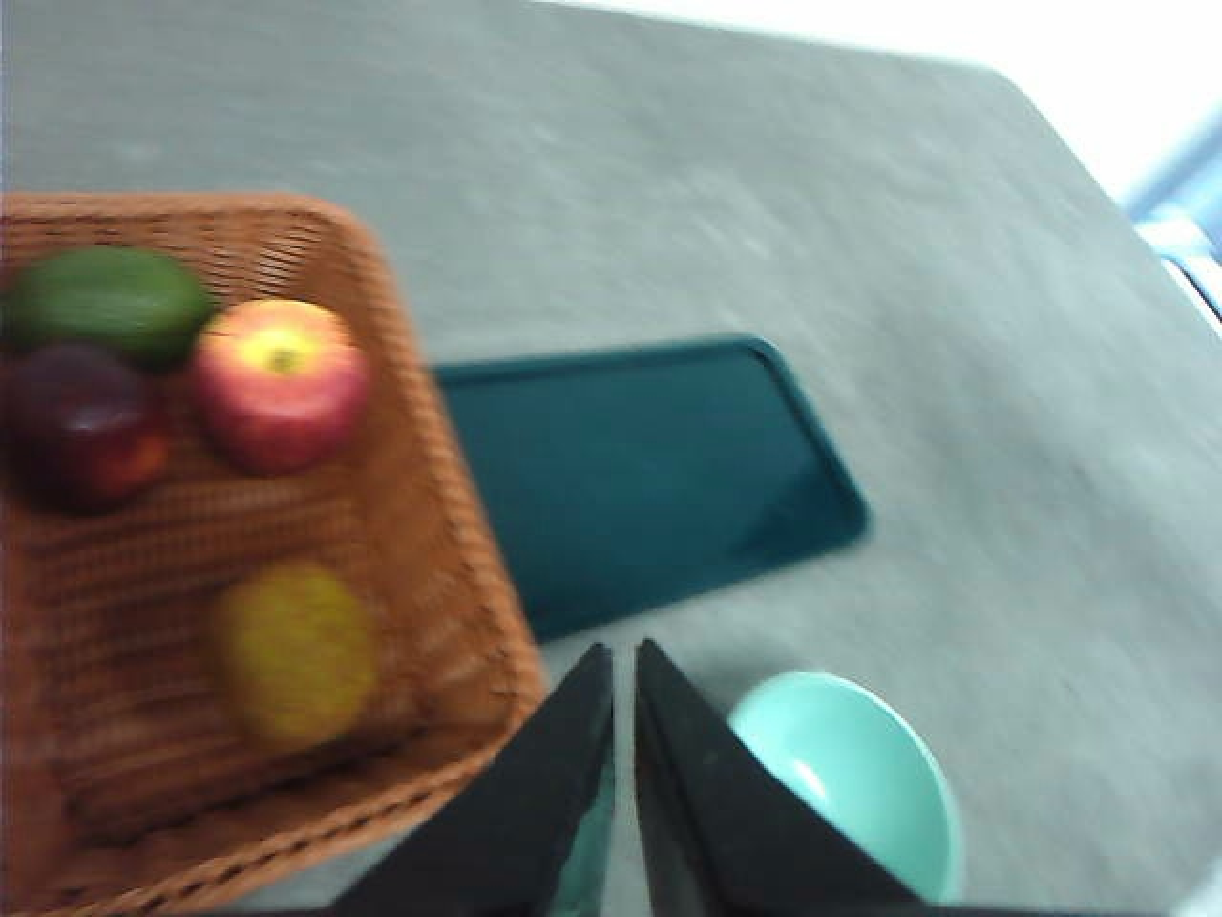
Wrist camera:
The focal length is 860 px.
### Please work out how wide the red apple is. I need it in centimetres. Digits only.
6.9

### Looking at this photo, is the wicker basket or the yellowish fruit farther from where the picture was taken?
wicker basket

### How far does the green fruit near (x=104, y=302) lie from the point of view of this shot? I need it in centimetres. Digits only.
35.0

